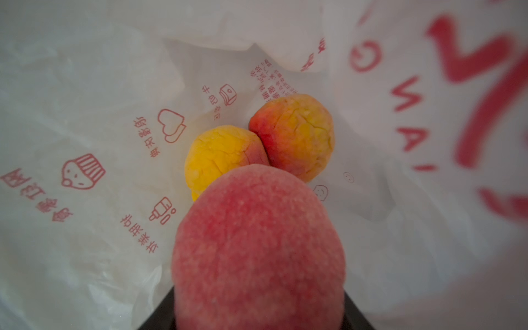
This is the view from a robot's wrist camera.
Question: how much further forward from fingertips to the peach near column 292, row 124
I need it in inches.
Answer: Approximately 2.7 inches.

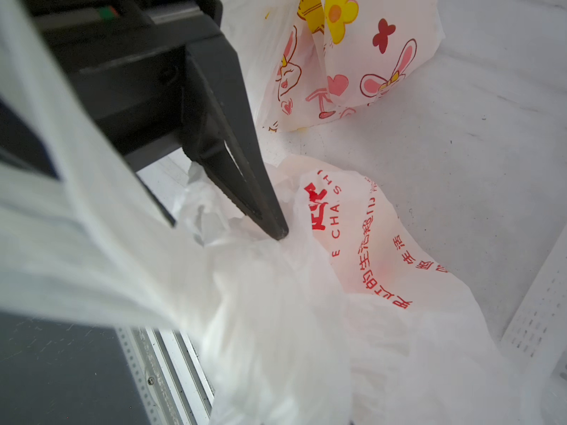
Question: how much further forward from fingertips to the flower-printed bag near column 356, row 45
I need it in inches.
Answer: Approximately 7.8 inches.

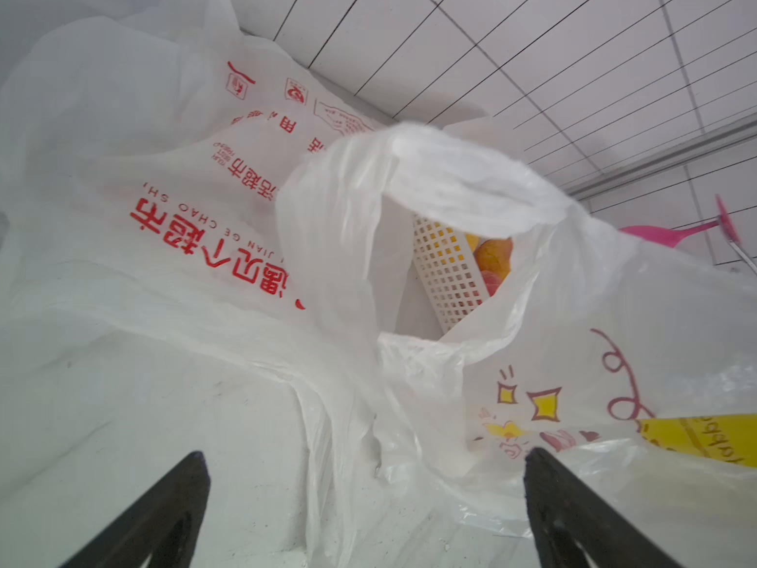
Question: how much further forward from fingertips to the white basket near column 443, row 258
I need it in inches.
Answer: Approximately 11.3 inches.

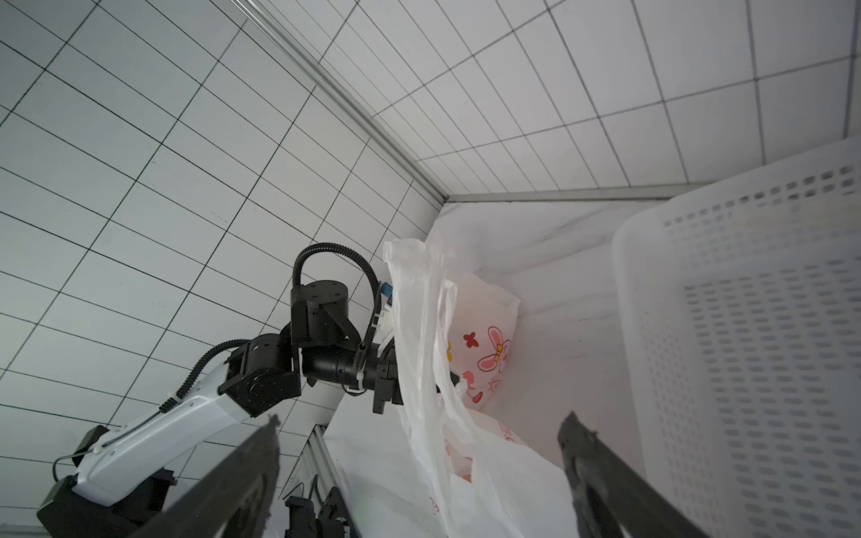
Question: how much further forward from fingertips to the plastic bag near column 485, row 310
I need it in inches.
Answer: Approximately 13.6 inches.

